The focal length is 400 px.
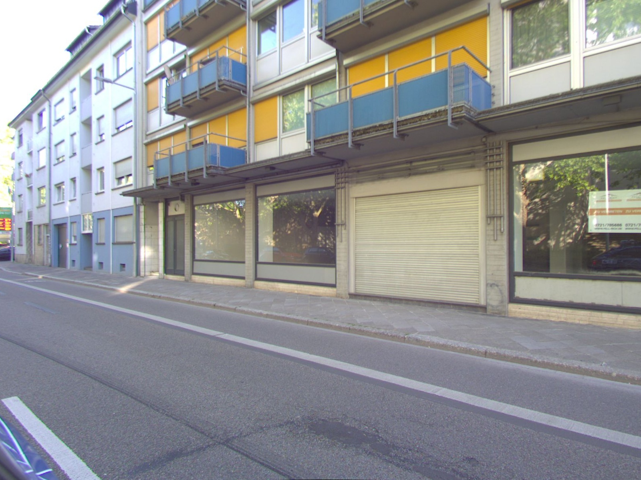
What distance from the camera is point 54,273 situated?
2405cm

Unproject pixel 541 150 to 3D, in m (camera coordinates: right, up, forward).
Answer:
(4.14, 1.62, 7.37)

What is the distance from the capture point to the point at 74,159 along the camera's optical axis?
25622mm

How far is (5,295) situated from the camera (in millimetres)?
13784

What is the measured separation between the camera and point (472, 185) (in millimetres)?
8247

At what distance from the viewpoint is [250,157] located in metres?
13.2

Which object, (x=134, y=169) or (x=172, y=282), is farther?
(x=134, y=169)

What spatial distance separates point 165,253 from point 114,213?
19.1 feet

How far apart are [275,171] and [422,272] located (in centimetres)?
539

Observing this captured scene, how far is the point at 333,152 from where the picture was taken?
952cm

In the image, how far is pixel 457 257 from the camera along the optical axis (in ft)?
27.7

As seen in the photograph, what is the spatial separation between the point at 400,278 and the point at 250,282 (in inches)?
221

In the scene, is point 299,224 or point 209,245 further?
point 299,224

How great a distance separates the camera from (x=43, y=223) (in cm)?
3052

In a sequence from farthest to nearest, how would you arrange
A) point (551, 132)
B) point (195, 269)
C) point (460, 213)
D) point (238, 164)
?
point (195, 269) > point (238, 164) > point (460, 213) > point (551, 132)

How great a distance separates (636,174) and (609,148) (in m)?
5.98

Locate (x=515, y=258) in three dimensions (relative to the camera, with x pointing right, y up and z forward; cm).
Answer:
(377, -35, 765)

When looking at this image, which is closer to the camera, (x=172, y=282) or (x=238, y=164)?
(x=238, y=164)

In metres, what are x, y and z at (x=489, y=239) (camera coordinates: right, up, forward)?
(3.40, 0.01, 7.95)

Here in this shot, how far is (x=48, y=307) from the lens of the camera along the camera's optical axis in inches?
418

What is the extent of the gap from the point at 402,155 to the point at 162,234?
12.0 metres

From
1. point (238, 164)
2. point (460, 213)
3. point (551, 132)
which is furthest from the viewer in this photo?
point (238, 164)

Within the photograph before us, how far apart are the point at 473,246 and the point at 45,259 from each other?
33082 millimetres
